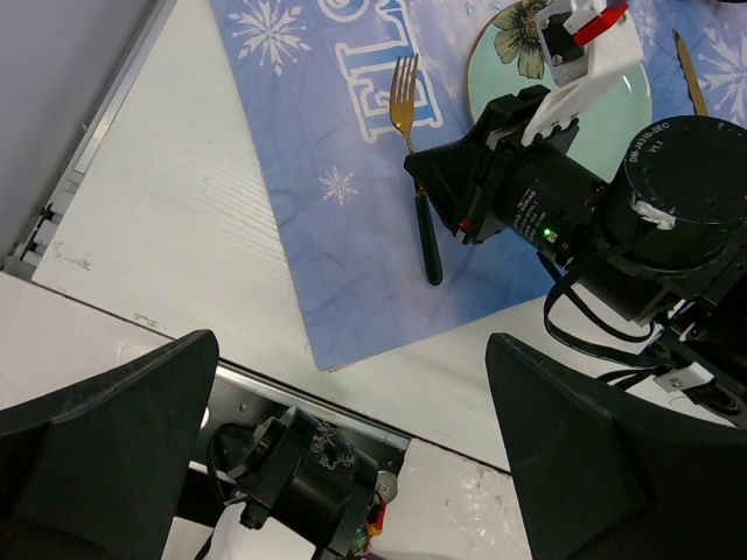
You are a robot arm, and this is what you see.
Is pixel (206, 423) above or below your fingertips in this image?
below
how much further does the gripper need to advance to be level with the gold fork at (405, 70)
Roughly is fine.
34 centimetres
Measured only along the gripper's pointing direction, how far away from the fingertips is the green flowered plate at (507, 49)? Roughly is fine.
38 centimetres
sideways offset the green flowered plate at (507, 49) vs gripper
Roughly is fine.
14 centimetres to the right
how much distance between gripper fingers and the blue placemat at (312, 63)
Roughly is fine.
34 centimetres
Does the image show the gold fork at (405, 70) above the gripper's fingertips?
yes
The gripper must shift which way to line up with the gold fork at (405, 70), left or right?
right
